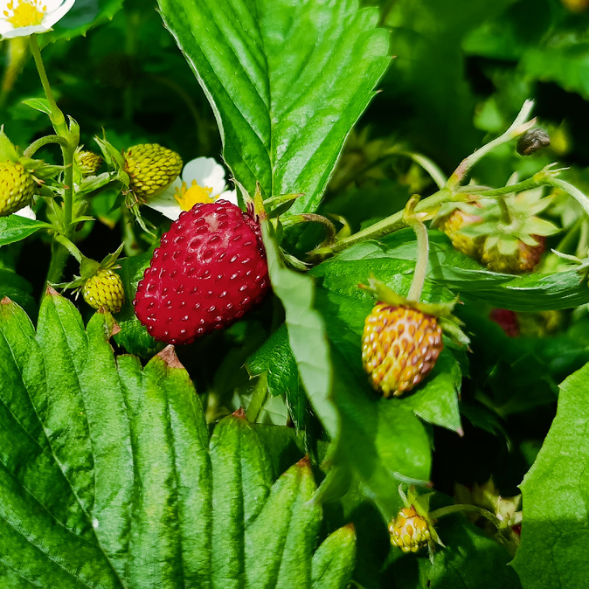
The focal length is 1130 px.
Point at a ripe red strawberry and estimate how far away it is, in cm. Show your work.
Pixel: (203, 273)
Opposite edges: (151, 336), (251, 215)
Size in pixels = sqrt((251 - 151)^2 + (336 - 215)^2) = 157 px
Actual size ≈ 2.1 cm
Depth = focal length * actual size / size in pixels = 1130 * 2.1 / 157 = 15.1 cm
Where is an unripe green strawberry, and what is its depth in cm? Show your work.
Pixel: (399, 347)
Opposite edges: (389, 397), (406, 306)
Size in pixels = sqrt((406 - 389)^2 + (397 - 306)^2) = 93 px
Actual size ≈ 1.1 cm
Depth = focal length * actual size / size in pixels = 1130 * 1.1 / 93 = 13.4 cm
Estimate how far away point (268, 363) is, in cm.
14.5
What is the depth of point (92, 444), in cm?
14.3
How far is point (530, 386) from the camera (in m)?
0.173
